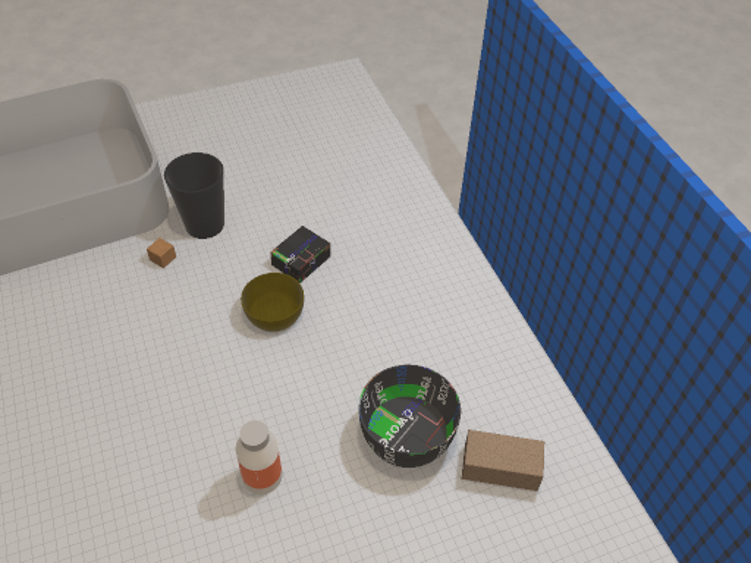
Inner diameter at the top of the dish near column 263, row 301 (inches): 3
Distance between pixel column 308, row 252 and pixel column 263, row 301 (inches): 4
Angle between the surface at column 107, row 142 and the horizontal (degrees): 0
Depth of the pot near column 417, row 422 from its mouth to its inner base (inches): 2
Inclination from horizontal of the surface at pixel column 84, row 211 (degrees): 90
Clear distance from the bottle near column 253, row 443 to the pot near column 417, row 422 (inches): 4
